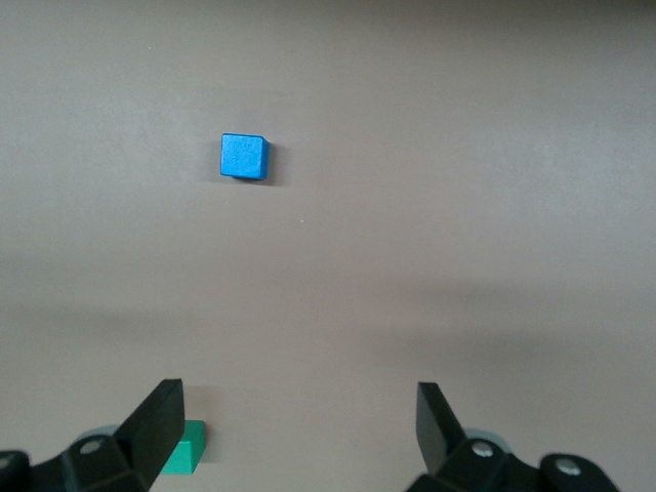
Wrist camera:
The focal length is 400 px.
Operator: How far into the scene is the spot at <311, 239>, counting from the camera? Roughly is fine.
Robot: It's about 53 centimetres away.
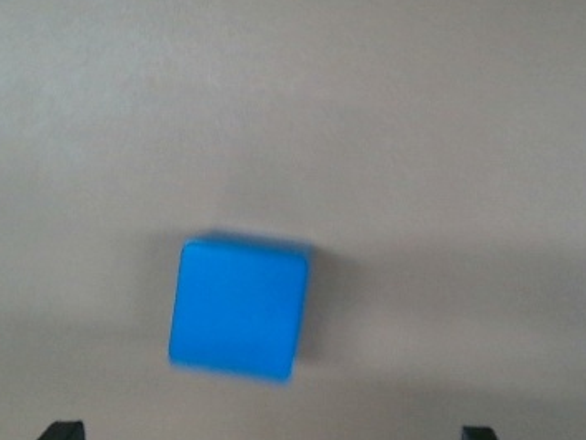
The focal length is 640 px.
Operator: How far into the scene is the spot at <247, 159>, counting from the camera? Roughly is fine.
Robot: It's about 29 centimetres away.
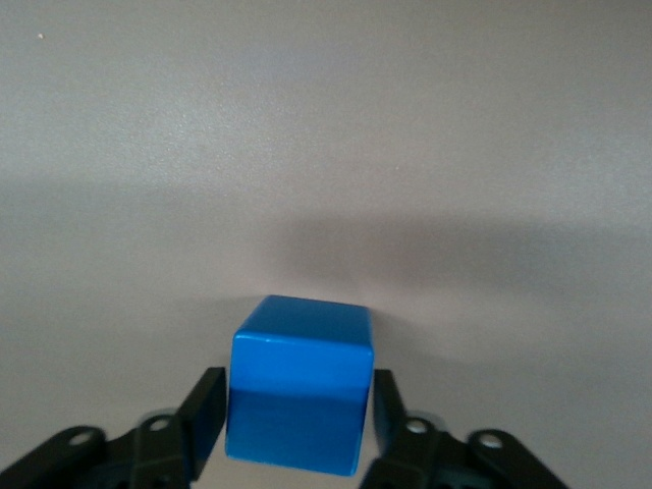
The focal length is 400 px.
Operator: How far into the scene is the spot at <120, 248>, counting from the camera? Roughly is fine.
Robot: It's about 18 centimetres away.
